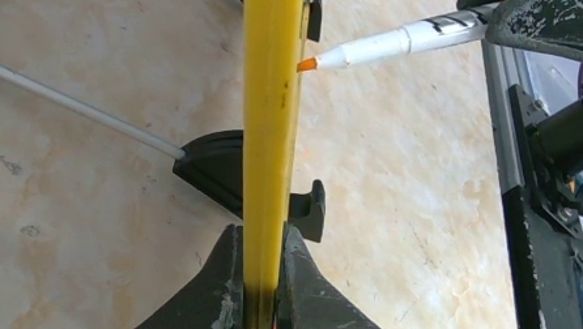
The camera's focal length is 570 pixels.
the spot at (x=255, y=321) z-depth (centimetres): 10.8
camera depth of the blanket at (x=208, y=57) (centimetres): No blanket in view.
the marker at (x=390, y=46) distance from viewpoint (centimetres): 17.1
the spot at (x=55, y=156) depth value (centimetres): 20.7
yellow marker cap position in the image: Yellow marker cap not visible.
